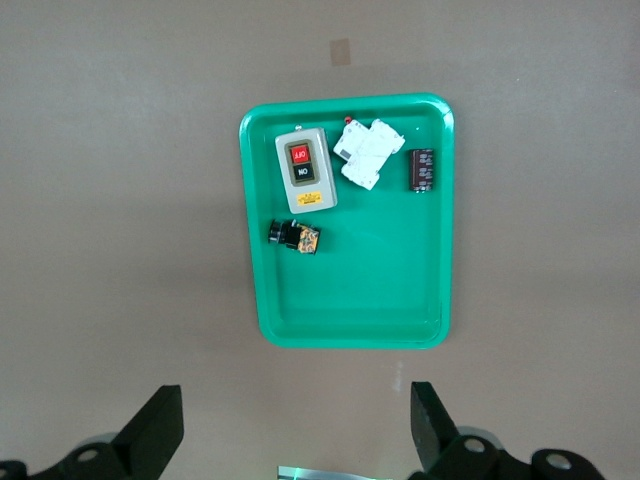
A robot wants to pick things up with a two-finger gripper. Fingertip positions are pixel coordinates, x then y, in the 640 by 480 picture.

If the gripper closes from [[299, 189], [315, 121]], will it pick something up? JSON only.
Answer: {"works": false, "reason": "finger_hits_object"}

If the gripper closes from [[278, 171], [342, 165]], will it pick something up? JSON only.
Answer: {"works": true}

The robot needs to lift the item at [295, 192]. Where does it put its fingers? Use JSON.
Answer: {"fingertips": [[279, 175], [341, 164]]}

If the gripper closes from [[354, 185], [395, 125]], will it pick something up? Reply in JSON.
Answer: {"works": true}

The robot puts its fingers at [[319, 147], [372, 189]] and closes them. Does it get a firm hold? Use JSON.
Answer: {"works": false, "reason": "blocked"}

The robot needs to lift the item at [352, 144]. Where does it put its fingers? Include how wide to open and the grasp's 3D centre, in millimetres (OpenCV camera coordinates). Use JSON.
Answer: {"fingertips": [[350, 182], [384, 118]], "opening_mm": 89, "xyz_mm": [56, -117, 489]}

